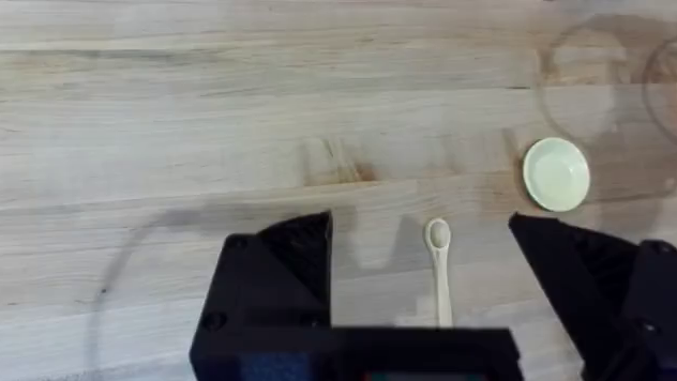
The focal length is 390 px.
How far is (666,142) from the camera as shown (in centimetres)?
46.8

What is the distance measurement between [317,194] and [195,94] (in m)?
0.147

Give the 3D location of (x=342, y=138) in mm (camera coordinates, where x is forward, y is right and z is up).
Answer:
(387, 4, 51)

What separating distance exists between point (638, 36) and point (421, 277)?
40.4 cm

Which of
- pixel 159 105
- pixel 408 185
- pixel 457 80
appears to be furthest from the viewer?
pixel 457 80

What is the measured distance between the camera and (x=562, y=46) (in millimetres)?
454

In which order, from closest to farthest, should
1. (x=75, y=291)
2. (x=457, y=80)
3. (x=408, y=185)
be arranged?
1. (x=75, y=291)
2. (x=408, y=185)
3. (x=457, y=80)

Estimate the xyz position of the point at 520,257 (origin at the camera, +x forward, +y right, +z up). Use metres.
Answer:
(0.410, 0.190, -0.070)

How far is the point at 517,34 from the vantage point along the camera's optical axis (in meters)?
0.443

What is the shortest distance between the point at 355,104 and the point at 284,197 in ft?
0.389

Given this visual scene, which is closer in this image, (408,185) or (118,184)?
(118,184)

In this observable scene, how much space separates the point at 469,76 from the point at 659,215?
0.905 ft

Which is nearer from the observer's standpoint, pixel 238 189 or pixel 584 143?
pixel 238 189

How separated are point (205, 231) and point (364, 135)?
0.585ft

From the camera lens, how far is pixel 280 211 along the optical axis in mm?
365

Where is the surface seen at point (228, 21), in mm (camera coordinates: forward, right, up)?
(378, -106, 163)

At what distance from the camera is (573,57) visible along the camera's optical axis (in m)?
0.456

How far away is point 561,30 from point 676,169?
214mm

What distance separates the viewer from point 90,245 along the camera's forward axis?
1.079 feet

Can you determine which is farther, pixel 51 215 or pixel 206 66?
pixel 206 66

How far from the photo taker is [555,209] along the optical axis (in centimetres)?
41.3

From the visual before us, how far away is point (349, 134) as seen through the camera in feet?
1.278

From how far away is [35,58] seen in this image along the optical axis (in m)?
0.338
